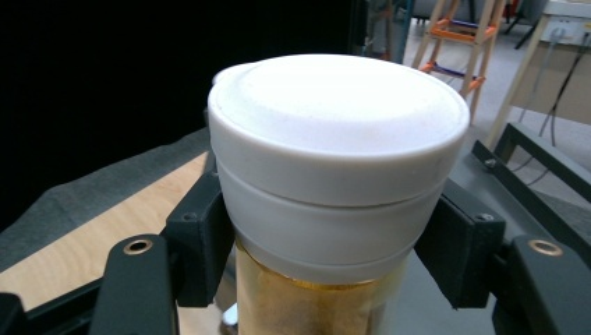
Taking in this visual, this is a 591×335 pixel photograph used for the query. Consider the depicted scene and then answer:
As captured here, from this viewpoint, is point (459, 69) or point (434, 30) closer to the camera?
point (434, 30)

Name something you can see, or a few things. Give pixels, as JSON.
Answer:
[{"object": "lid", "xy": [338, 131]}]

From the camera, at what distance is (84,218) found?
1.302 metres

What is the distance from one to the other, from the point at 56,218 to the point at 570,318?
165.8cm

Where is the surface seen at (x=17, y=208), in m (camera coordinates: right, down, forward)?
(-0.978, 0.141, 1.062)

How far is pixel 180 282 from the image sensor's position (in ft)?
0.231

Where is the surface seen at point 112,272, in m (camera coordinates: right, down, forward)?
(-0.035, 0.020, 0.058)

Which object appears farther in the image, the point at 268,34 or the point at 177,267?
the point at 268,34

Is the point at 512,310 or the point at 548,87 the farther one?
the point at 548,87

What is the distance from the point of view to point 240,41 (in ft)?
4.182

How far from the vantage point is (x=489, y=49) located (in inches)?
65.17

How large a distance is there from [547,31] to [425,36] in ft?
1.780

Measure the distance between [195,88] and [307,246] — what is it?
131.0 centimetres

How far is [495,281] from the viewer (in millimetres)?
68

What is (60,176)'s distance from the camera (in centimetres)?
108.9

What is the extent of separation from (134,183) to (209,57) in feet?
2.374

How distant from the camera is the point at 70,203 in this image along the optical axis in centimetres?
136.9

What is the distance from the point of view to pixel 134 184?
4.808 ft
